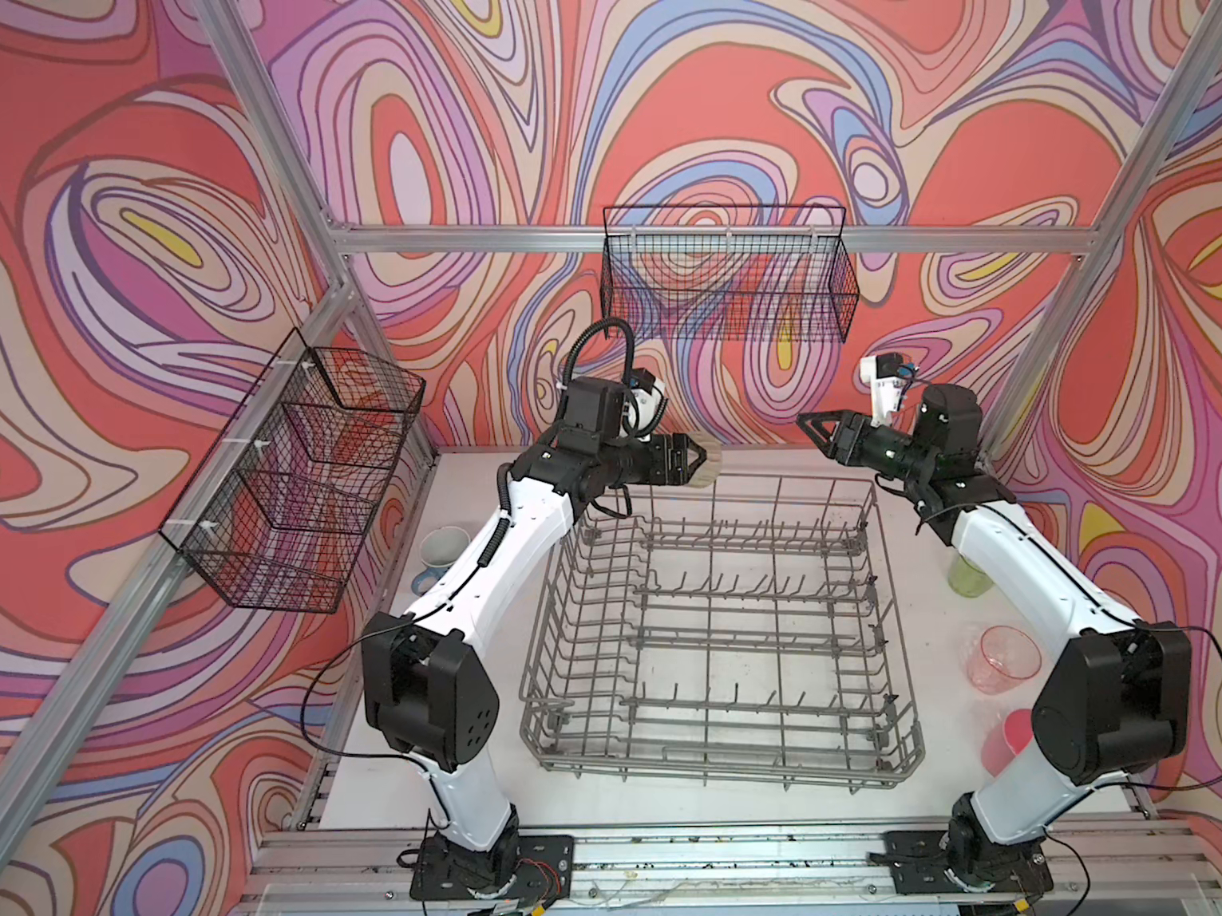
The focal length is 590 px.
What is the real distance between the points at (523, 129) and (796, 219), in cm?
42.9
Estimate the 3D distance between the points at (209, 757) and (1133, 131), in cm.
146.3
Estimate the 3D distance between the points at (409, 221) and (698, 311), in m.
0.485
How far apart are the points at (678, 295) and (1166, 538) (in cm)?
83.2
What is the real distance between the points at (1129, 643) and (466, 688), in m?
0.542
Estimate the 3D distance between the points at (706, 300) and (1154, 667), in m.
0.824
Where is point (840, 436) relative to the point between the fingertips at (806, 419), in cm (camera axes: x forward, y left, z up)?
-8.1, -2.5, -3.3
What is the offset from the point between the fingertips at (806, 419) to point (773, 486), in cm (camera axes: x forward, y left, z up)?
16.8, 2.1, -8.9
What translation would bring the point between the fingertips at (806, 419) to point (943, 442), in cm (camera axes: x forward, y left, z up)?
-16.9, -11.6, -5.0
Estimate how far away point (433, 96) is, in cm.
80.1
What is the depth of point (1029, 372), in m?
1.129
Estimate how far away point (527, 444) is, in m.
1.266
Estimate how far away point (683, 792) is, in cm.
80.7
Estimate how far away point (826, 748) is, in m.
0.837
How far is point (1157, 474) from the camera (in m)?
0.824
